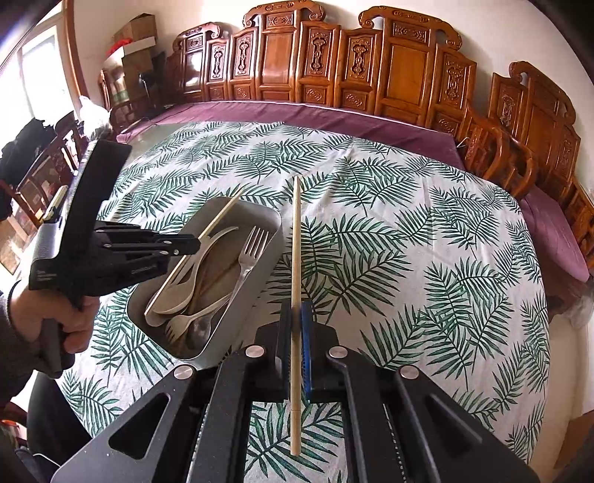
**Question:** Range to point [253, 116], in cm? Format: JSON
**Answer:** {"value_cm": 93.3}

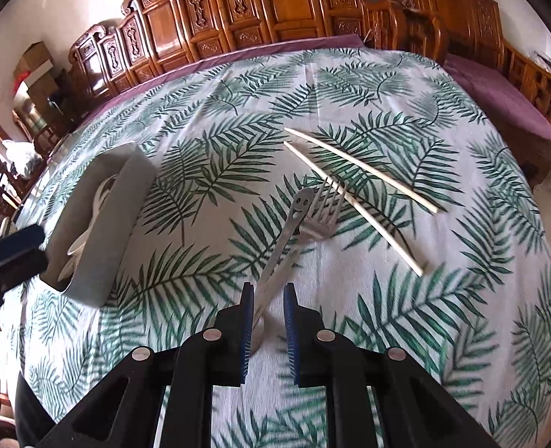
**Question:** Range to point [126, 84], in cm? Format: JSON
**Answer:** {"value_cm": 110.2}

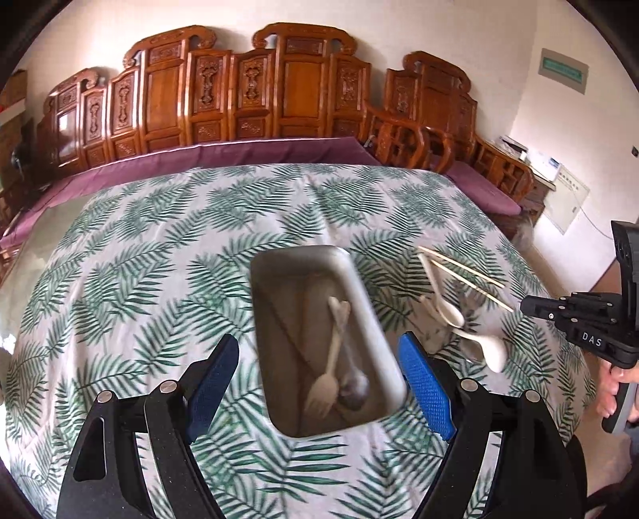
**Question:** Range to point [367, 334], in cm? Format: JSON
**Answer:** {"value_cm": 26.2}

